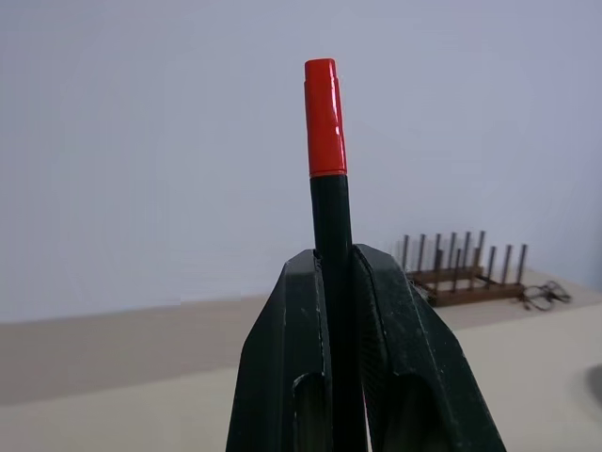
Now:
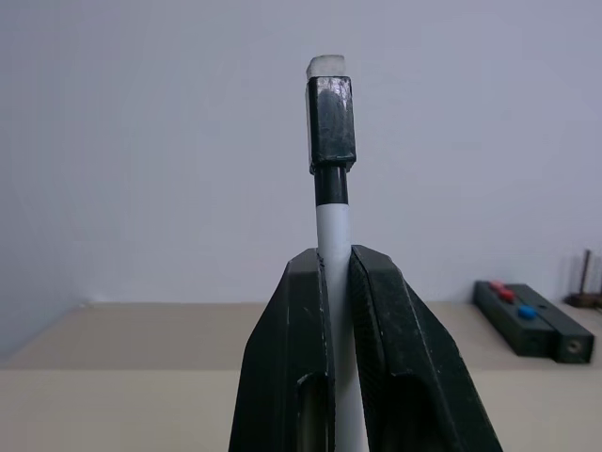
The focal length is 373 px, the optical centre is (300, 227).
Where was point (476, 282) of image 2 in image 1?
hidden
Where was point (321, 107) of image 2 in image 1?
moved
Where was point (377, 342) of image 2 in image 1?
on the gripper
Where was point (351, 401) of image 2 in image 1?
moved
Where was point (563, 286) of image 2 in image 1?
hidden
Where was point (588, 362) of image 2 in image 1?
hidden
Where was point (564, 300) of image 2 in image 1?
hidden
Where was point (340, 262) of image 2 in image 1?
moved
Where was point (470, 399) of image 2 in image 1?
on the gripper
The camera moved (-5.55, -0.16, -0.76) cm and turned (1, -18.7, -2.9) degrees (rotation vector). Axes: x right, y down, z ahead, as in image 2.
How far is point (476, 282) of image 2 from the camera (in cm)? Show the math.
In image 1: hidden, so can't triangulate
Depth ≈ 63.3 cm
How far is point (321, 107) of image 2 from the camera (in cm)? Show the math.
In image 1: it moved, so can't triangulate
Depth ≈ 10.0 cm
